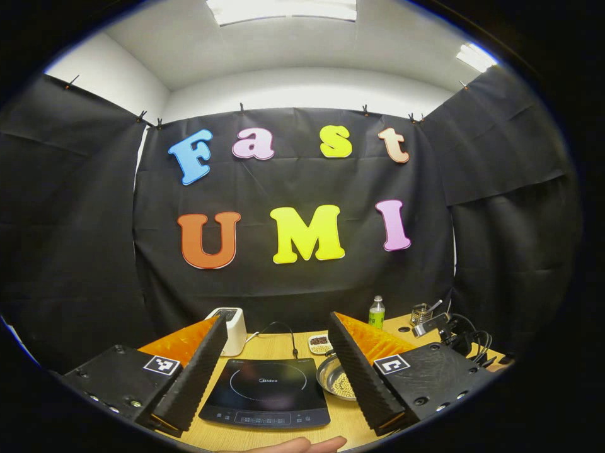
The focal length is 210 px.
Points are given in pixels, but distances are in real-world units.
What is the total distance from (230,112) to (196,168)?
0.468 m

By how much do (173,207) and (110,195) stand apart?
0.363m

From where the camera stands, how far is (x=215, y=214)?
2.900ft

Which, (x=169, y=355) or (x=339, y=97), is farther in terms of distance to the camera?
(x=339, y=97)

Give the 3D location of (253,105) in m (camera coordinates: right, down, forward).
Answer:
(-0.296, -0.902, 1.062)

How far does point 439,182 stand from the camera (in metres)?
0.950

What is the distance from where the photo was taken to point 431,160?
0.981 meters

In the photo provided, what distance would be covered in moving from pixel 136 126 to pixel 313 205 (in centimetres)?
123.5

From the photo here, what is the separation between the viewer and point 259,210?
0.916 meters

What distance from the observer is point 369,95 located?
3.870 feet

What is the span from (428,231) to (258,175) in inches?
36.39

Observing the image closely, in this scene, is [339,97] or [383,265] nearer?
[383,265]

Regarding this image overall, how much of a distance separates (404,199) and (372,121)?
623mm

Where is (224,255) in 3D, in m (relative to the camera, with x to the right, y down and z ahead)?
(-0.349, 0.148, 0.852)

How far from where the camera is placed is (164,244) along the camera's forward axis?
80.4 cm

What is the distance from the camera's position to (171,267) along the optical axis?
79.1 cm

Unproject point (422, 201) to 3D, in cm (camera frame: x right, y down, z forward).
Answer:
(64.9, -15.1, 93.9)

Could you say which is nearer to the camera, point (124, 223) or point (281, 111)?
point (124, 223)

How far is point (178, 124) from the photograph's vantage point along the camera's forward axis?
92.2 centimetres

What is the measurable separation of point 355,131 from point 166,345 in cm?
128.0

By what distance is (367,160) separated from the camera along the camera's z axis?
3.327 ft

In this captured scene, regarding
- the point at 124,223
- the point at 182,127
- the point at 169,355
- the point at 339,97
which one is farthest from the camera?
the point at 339,97

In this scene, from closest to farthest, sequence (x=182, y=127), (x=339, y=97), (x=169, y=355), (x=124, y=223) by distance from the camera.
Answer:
(x=169, y=355)
(x=124, y=223)
(x=182, y=127)
(x=339, y=97)
